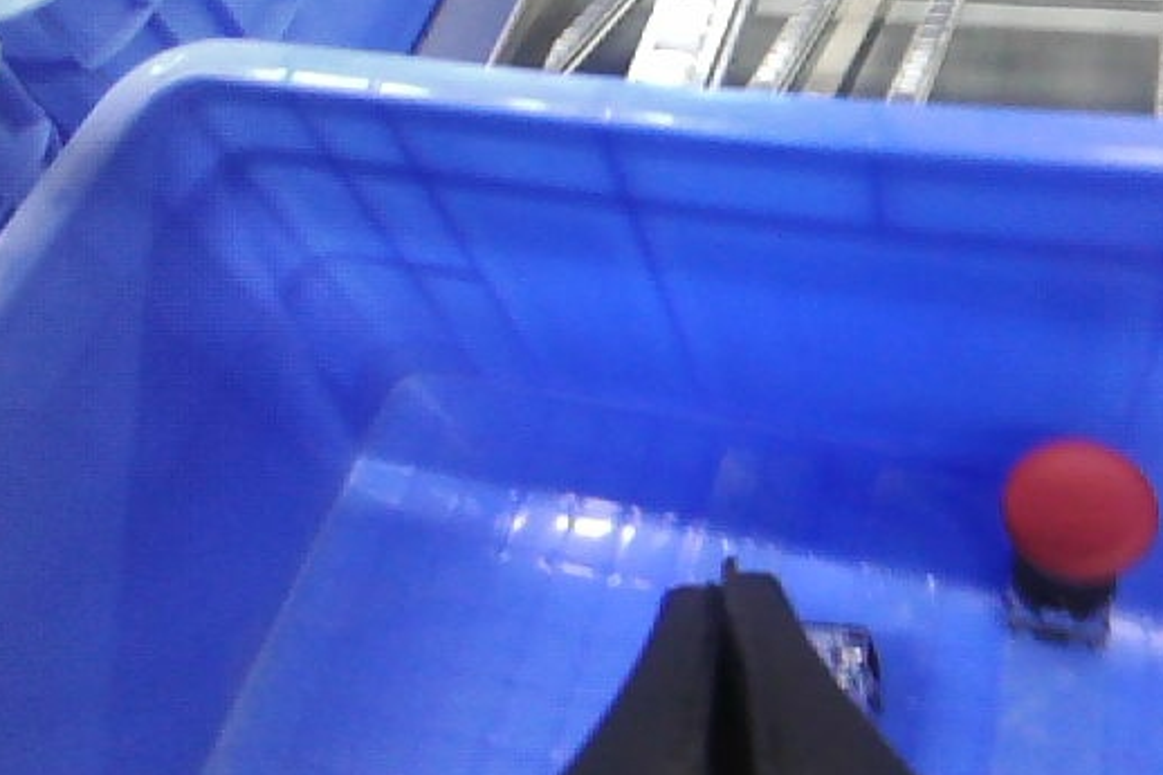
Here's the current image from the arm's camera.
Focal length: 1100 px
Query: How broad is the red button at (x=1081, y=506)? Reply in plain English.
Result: I'd put it at 3.8 centimeters.
